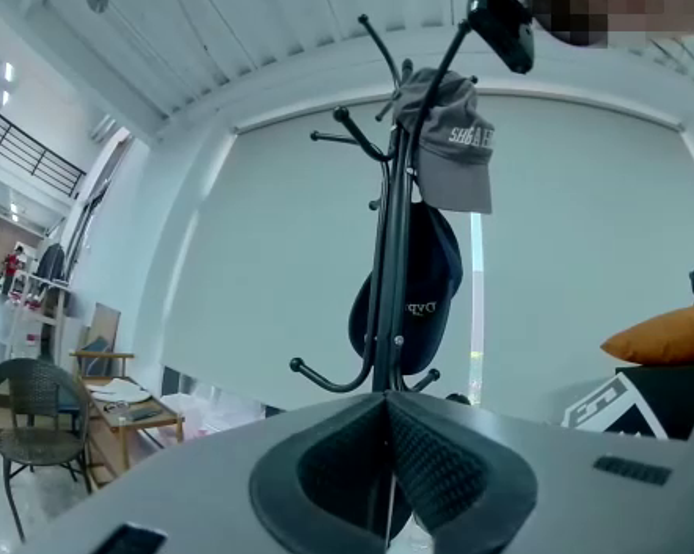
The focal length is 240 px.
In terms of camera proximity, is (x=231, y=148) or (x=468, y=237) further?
(x=231, y=148)

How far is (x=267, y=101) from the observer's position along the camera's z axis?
1.536 meters

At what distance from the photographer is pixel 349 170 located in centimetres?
121.5

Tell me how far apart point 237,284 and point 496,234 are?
50.55 inches

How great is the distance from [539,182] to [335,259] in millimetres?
1022

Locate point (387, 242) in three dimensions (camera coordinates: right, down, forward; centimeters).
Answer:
(5.4, -4.8, 31.8)

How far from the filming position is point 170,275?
4.686 ft

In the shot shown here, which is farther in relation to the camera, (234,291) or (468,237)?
(234,291)

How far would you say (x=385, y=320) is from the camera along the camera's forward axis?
283 mm

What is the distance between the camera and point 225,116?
1691 millimetres

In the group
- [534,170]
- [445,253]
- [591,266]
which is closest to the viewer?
[445,253]

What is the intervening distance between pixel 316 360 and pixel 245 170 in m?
1.362

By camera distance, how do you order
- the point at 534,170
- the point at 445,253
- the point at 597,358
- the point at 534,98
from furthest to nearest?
the point at 534,98, the point at 534,170, the point at 597,358, the point at 445,253

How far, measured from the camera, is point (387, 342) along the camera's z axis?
0.274 metres

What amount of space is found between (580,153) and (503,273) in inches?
33.67

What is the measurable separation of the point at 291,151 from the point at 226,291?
94.2 centimetres

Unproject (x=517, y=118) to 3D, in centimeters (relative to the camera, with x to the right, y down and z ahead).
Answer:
(90.2, -90.0, 96.2)

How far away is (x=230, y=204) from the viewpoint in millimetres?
1488

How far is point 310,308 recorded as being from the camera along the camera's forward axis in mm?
1048

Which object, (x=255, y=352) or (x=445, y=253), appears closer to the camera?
(x=445, y=253)

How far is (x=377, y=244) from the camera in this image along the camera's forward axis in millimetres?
334

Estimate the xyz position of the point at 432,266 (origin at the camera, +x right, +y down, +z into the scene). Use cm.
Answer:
(12.3, -1.7, 32.5)

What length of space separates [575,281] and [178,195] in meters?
2.265
